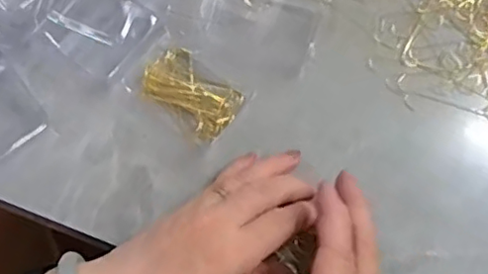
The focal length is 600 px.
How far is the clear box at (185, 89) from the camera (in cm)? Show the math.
Opposite edges: (146, 63), (228, 126)
Actual size ≈ 7.1 cm
Size in the image = sqrt((228 - 146)^2 + (126 - 63)^2) = 103 px
Distance = focal length * actual size / size in the image = 600 * 7.1 / 103 = 41.4 cm
